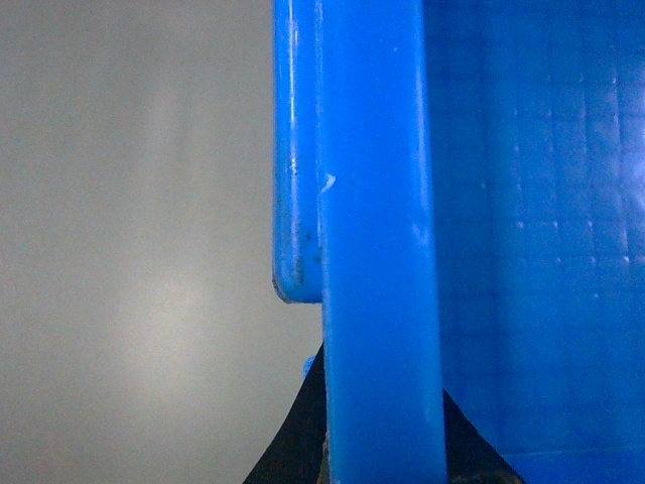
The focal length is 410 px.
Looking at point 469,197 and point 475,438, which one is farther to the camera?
point 469,197

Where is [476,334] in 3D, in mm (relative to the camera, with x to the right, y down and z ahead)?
(77, 45, 218)

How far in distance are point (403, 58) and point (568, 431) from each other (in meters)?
0.231

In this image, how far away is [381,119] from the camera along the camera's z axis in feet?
0.198

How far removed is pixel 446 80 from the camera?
0.228 meters

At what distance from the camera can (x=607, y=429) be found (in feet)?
0.715

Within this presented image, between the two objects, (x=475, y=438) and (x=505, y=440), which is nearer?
(x=475, y=438)

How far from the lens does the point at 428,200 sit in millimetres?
60

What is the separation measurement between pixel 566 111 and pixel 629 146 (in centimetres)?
4.4

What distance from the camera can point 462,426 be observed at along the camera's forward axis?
2.82 inches

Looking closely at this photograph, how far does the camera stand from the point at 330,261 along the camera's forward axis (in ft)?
0.197

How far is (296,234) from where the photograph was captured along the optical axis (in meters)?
0.073

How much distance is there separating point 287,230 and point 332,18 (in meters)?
0.035

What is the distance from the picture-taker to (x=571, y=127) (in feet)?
0.746

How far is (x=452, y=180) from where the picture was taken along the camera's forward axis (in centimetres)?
22.6

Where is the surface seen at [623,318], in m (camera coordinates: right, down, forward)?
(0.163, 0.037, 0.226)

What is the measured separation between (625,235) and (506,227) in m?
0.072

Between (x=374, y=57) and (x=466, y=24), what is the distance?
0.212 metres

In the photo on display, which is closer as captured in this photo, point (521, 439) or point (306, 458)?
point (306, 458)

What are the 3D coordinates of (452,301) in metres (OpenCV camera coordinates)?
(0.065, 0.027, 0.219)
